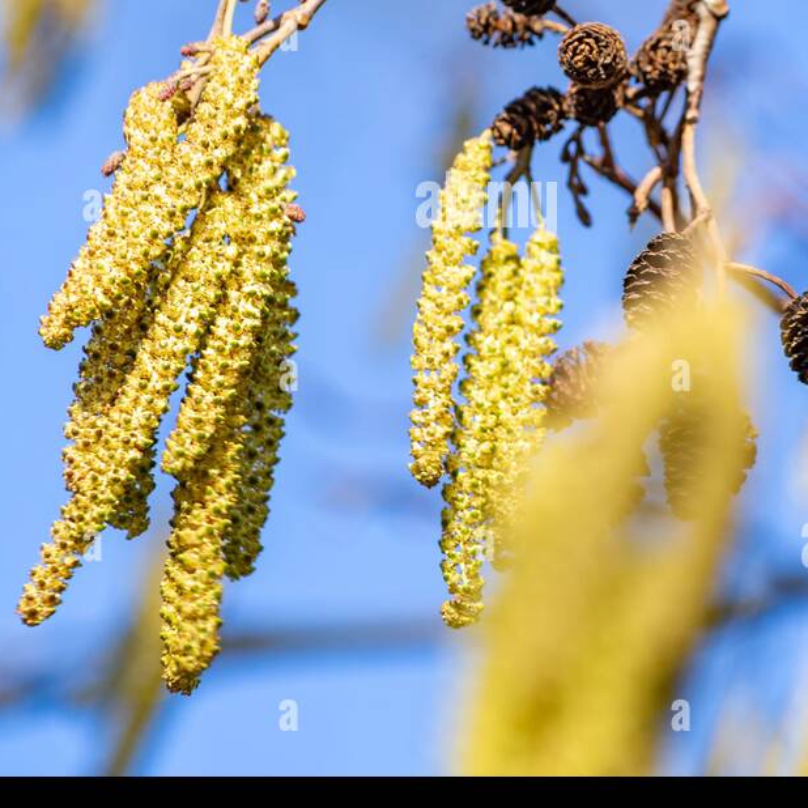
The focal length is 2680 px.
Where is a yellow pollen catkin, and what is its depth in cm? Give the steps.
Pixel: (484, 436)
Edge pixels: (459, 626), (507, 238)
Apparent size = √((507 - 459)² + (626 - 238)²) = 391 px
True size ≈ 5.0 cm
Depth = focal length × true size / apparent size = 2680 × 5.0 / 391 = 34.3 cm
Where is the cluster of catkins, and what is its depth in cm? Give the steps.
Pixel: (187, 328)
Edge pixels: (168, 685), (213, 43)
Apparent size = √((213 - 168)² + (685 - 43)²) = 644 px
True size ≈ 8.5 cm
Depth = focal length × true size / apparent size = 2680 × 8.5 / 644 = 35.4 cm
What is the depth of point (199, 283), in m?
0.348
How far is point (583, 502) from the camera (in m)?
0.215
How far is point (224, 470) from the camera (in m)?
0.357
